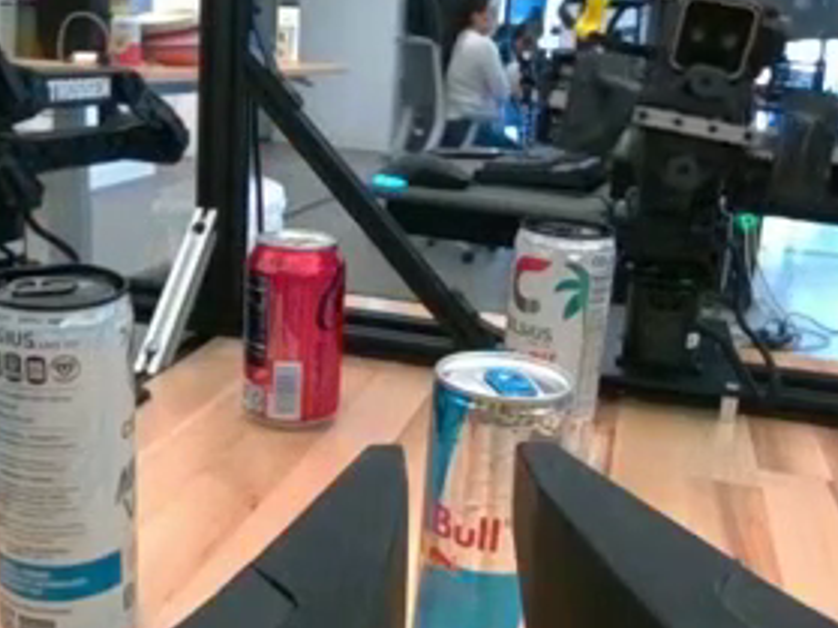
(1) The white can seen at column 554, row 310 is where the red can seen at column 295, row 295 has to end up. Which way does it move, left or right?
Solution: Right.
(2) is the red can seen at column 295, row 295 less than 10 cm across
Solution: Yes.
